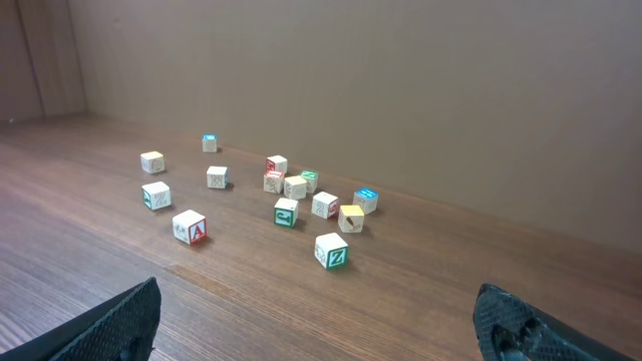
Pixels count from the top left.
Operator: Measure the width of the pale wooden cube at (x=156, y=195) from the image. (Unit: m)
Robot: 0.036 metres
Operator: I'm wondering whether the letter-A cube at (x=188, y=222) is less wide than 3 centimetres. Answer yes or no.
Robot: No
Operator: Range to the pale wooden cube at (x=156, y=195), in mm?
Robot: 480 millimetres
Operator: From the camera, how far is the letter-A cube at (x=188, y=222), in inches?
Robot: 16.3 inches
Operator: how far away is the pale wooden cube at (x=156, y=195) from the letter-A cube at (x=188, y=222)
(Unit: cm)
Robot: 10.3 centimetres
